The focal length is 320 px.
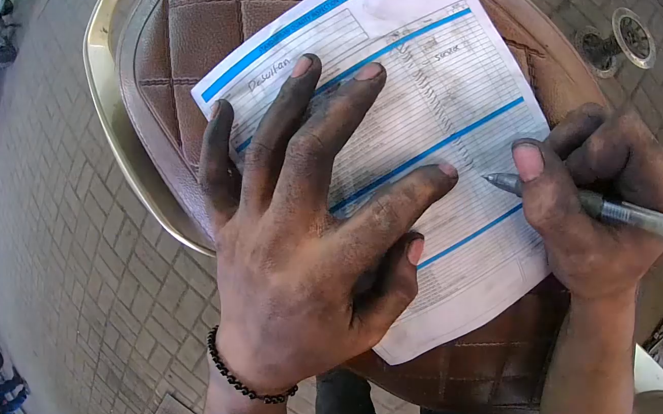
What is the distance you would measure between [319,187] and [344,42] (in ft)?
0.233

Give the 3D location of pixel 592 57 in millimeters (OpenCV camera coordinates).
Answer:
(896, -568, 741)

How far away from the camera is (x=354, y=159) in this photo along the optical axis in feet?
0.485

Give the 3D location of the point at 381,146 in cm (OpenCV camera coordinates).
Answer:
(2.3, -2.9, 14.5)

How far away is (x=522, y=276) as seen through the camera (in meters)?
0.162

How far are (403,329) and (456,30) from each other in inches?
6.63

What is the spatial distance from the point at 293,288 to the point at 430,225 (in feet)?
0.247

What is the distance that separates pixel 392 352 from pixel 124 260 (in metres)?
1.396

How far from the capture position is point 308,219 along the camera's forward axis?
5.06 inches

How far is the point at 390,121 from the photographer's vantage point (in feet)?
0.467

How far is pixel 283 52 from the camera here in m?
0.139

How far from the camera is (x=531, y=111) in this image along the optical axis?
13.1cm

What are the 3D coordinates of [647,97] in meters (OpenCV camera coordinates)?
(1.236, -0.486, 0.717)

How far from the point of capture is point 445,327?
0.174 metres

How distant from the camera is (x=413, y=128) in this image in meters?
0.142

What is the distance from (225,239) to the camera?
14.9cm
